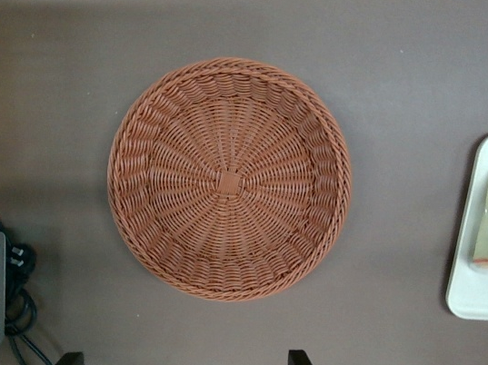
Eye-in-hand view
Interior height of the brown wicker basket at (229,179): 4.6 cm
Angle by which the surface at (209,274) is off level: 48°
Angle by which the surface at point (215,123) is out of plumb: 87°
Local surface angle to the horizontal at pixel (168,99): 59°
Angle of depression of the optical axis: 83°
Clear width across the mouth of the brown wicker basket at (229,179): 26.8 cm
